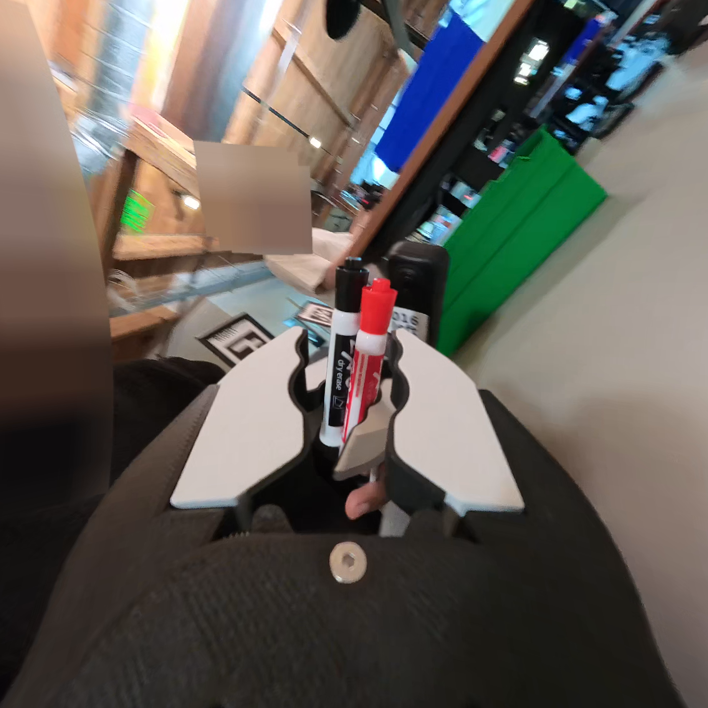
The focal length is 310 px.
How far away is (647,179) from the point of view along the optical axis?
286 mm

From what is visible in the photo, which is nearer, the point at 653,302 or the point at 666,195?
the point at 653,302

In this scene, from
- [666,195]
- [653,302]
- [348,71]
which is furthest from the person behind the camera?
[348,71]

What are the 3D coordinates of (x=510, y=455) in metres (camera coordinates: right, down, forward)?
(0.037, 0.024, 0.075)

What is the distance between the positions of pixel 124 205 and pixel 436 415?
3155 millimetres

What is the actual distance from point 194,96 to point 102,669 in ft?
9.407

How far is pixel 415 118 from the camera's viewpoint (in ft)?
2.301

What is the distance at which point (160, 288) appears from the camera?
398.6 cm

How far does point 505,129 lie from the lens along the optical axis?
1.001m

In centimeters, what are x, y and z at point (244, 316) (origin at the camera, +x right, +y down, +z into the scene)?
(-40.0, -13.5, 112.1)

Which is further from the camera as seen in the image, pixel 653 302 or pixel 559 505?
pixel 653 302

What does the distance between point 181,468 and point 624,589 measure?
86 mm

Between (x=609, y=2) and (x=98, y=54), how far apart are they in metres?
5.376

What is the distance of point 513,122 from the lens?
94.8 centimetres

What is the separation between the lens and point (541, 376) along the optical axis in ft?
0.757

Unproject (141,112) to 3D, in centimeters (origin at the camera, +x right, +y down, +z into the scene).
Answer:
(-144.2, -163.5, 205.1)

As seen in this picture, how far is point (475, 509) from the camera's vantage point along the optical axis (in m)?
0.064

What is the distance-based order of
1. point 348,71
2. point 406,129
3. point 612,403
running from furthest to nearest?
point 348,71 → point 406,129 → point 612,403

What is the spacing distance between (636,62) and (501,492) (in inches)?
223.36

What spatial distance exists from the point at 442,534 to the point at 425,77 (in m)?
0.882

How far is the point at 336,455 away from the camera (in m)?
0.314

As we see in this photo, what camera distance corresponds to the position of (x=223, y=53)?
1.929 m
